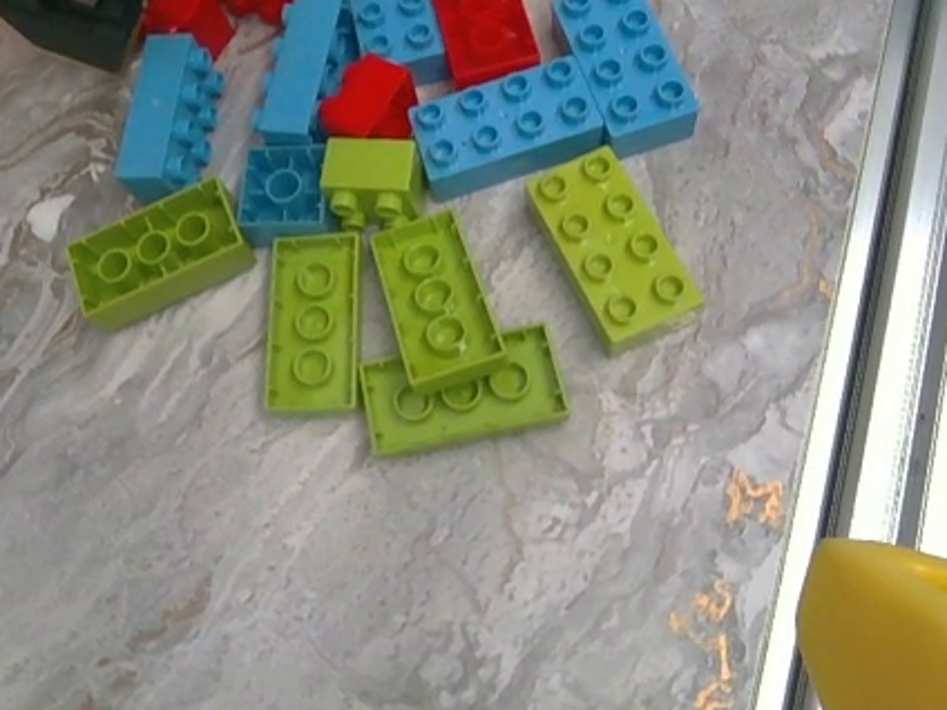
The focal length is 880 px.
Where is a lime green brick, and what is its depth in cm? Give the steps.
Position in the image: (316, 293)
Endpoints: (311, 412), (315, 236)
Size in pixels = √((315 - 311)² + (412 - 236)²) = 176 px
Physical size ≈ 6.4 cm
Distance from the camera = focal length · physical size / size in pixels = 880 · 6.4 / 176 = 32.0 cm
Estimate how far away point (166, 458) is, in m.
0.311
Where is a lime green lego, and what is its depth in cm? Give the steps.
Position in the image: (633, 282)
Endpoints: (570, 164), (660, 332)
Size in pixels = √((660 - 570)² + (332 - 164)²) = 191 px
Physical size ≈ 6.4 cm
Distance from the camera = focal length · physical size / size in pixels = 880 · 6.4 / 191 = 29.5 cm
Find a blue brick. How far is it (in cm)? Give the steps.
Position in the image: (608, 27)
Endpoints: (591, 83), (669, 45)
Size in pixels = √((669 - 591)² + (83 - 45)²) = 87 px
Physical size ≈ 3.0 cm
Distance from the camera = focal length · physical size / size in pixels = 880 · 3.0 / 87 = 30.3 cm
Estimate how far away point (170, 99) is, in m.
0.333
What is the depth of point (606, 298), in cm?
27.9
